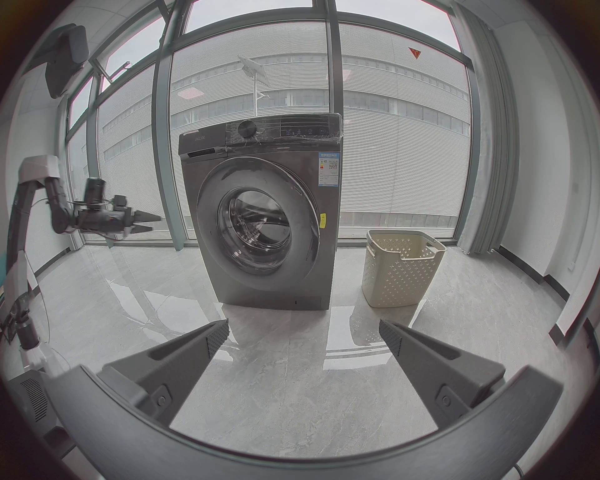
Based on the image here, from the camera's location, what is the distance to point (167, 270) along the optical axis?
1067 mm

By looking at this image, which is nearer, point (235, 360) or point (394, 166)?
point (235, 360)

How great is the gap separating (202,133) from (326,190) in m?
0.48

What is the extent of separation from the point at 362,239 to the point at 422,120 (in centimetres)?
116.5

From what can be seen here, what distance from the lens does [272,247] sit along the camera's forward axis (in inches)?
25.84

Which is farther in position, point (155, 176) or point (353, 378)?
point (155, 176)

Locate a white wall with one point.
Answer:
(550,187)

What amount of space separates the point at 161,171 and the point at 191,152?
103.8 centimetres

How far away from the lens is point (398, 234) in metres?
0.83

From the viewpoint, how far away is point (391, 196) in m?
1.23

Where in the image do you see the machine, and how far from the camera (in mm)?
(263,212), 592 mm

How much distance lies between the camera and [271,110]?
100.5cm

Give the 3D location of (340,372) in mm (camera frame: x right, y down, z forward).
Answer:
(148, 495, 487)

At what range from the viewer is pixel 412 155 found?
42.21 inches

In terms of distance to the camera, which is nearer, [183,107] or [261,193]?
[261,193]

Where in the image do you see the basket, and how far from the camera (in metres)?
(402, 266), 0.636 metres

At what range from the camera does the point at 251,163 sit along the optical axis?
0.49 meters

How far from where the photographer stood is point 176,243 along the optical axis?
134.5 cm

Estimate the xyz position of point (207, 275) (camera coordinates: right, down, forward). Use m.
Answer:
(-0.649, 0.253, 1.035)

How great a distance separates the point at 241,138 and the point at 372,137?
1.04 meters
